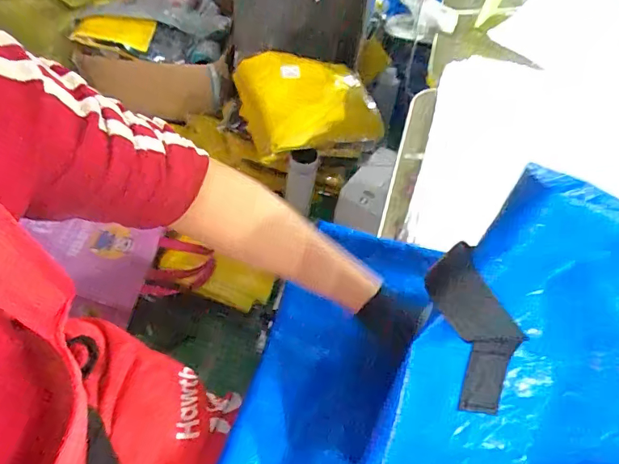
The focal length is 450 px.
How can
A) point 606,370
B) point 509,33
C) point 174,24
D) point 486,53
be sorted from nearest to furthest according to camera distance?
point 606,370, point 486,53, point 509,33, point 174,24

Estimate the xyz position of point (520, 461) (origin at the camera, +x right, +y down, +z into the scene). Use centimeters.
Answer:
(14.3, 15.5, 30.6)

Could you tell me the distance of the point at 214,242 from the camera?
17.02 inches

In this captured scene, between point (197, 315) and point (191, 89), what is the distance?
556 mm

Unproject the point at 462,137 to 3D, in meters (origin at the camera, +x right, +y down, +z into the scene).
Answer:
(0.373, -0.231, 1.102)

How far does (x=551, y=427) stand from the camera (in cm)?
30.6

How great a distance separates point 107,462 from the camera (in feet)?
1.382

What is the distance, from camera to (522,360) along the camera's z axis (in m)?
0.311

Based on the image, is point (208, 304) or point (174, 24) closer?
point (208, 304)

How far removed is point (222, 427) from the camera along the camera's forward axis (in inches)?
17.98

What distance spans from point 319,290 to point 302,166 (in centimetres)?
55.3

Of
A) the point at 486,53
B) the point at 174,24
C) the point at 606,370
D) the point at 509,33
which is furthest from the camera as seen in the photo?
the point at 174,24

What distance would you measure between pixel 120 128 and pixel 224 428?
313 mm

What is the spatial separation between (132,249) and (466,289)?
78.8 centimetres

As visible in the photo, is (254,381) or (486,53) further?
(486,53)

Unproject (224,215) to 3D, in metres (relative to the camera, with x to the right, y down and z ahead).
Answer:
(-0.078, -0.015, 0.416)

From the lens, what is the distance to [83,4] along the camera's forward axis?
1.173m

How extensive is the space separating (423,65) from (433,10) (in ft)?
0.597

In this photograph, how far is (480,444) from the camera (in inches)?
12.22

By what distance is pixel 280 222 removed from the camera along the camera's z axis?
0.414 meters

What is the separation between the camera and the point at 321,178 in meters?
1.095
